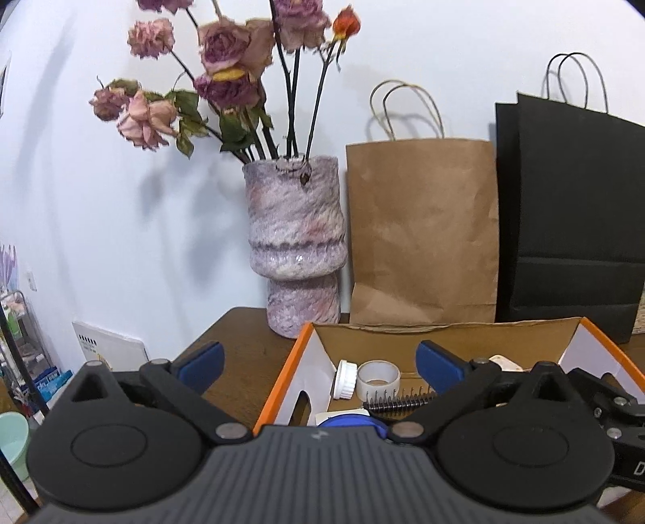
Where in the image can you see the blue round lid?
(348, 421)

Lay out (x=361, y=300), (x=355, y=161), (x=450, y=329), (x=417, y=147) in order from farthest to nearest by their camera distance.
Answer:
(x=361, y=300), (x=355, y=161), (x=417, y=147), (x=450, y=329)

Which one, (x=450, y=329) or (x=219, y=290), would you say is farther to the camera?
(x=219, y=290)

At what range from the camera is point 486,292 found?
35.4 centimetres

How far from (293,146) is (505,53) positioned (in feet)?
1.20

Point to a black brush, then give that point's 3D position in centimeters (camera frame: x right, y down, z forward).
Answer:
(397,401), at (6.9, 12.0, 24.9)

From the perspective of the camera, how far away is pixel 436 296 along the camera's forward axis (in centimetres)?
37.4

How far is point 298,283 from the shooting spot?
1.264 feet

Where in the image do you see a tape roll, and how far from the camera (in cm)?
[378,377], 29.0 cm

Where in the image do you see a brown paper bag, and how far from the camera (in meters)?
(421,229), 0.368 meters

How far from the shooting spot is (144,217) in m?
0.56

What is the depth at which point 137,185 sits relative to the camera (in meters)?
0.54

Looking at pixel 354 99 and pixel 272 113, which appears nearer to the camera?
pixel 354 99

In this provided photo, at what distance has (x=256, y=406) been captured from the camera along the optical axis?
0.934 ft

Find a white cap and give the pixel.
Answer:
(346, 379)

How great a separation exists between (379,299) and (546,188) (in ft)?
0.89

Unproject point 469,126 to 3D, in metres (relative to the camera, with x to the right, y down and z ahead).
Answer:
(0.216, -0.207, 0.363)

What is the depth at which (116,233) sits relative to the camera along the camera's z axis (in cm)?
59.7

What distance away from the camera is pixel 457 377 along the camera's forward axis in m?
0.10

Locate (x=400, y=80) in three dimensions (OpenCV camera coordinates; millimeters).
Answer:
(115, -276, 367)

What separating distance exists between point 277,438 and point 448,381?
7.4cm

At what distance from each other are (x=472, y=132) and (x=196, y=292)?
0.58 meters
